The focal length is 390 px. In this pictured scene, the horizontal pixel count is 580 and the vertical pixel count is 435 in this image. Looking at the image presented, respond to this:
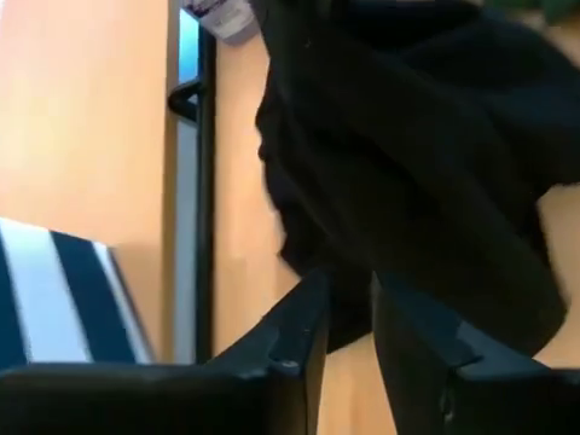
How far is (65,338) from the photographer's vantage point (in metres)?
0.435

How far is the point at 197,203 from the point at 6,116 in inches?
28.21

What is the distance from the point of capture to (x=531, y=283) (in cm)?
21.7

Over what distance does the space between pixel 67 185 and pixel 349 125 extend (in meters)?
0.701

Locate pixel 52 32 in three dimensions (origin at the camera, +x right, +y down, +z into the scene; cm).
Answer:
(-53.4, -41.7, 89.4)

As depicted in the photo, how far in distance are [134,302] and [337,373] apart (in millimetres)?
316

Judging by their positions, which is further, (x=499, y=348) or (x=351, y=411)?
(x=351, y=411)

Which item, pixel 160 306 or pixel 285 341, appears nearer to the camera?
pixel 285 341

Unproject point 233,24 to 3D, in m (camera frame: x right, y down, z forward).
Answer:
(-0.076, -0.262, 0.534)

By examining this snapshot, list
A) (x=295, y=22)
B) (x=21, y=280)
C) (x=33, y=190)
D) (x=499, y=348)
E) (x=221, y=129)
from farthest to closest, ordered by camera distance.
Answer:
(x=33, y=190)
(x=221, y=129)
(x=21, y=280)
(x=295, y=22)
(x=499, y=348)

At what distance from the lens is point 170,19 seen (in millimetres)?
650

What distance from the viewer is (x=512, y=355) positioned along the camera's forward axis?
0.198 ft

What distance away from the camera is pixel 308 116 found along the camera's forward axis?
7.10 inches

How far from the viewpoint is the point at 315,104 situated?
175 millimetres

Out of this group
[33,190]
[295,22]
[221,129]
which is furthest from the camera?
[33,190]

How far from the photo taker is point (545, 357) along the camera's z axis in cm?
29.8

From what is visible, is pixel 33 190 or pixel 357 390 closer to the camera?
pixel 357 390

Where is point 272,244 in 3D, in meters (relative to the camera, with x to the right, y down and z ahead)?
(-0.021, 0.033, 0.472)

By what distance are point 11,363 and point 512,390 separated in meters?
0.453

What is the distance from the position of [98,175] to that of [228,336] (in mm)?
383

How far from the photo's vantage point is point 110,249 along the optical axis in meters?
0.612

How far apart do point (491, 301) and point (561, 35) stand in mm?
271

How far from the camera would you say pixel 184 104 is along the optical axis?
1.957ft
